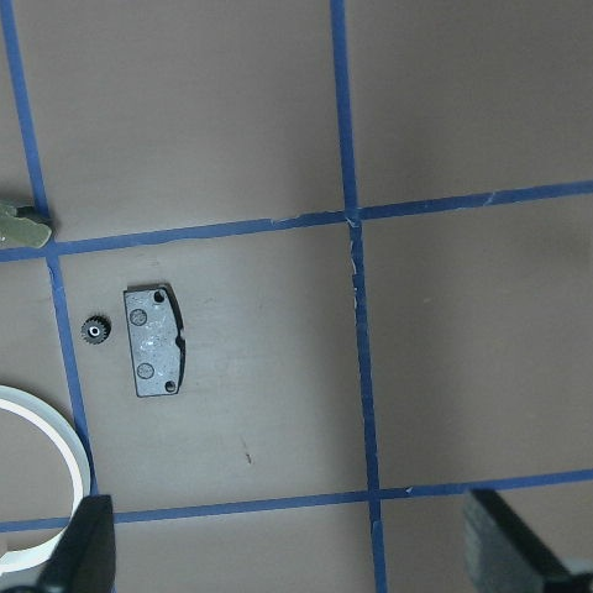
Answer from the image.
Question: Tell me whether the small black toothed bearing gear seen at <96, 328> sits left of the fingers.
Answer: Yes.

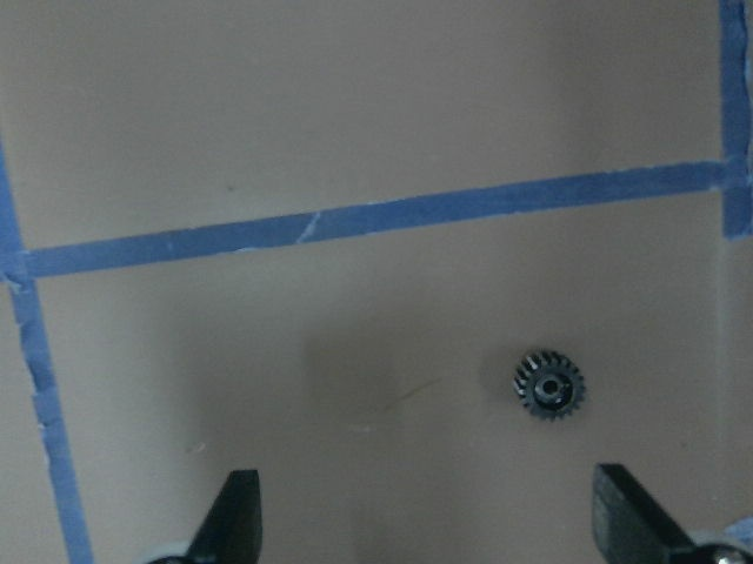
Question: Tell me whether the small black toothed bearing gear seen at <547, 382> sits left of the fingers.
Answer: No.

